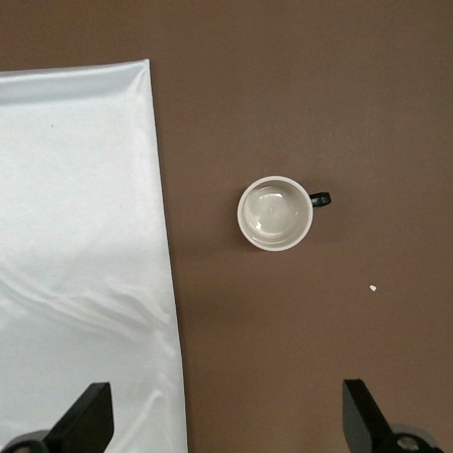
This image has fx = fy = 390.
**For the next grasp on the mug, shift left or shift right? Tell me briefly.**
Measured against the claw, the mug lies right.

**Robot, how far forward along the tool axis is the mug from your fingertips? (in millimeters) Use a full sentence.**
The fingertips would draw level with the mug after a forward move of 417 millimeters.

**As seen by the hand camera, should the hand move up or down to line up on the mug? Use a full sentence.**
To point right at the mug, the image-frame shift for the gripper is up.

